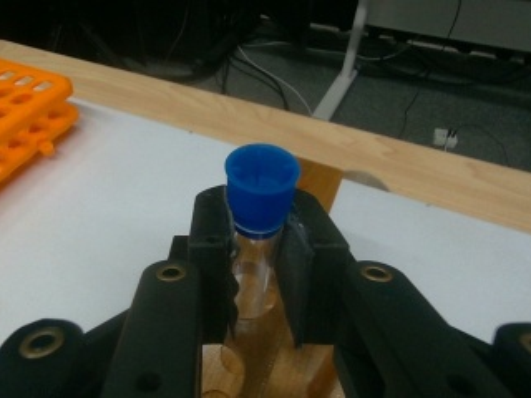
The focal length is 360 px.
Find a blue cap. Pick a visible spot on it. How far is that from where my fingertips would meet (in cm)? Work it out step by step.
Where the fingertips would meet: pixel (245, 219), depth ≈ 11.2 cm
Blue cap: pixel (263, 169), depth ≈ 7.0 cm
Ahead = object depth - fingertip depth = 7.0 - 11.2 = -4.2 cm
Right of the fingertips ≈ 0.0 cm
Down from the fingertips ≈ -1.2 cm
Distance = sqrt(ahead^2 + right^2 + down^2) = sqrt((-4.2)^2 + 0.0^2 + (-1.2)^2) = 4.4 cm
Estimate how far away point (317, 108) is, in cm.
140.7
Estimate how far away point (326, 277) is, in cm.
7.3
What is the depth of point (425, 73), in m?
1.607
